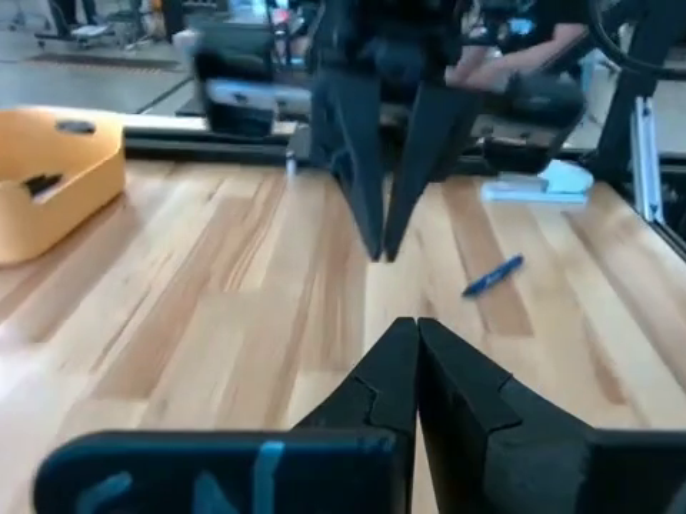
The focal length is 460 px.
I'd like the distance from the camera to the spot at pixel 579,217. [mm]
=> 508 mm
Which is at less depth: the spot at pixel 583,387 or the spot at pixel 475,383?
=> the spot at pixel 475,383
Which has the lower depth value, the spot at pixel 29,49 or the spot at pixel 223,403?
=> the spot at pixel 223,403
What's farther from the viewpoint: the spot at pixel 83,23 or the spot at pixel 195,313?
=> the spot at pixel 83,23
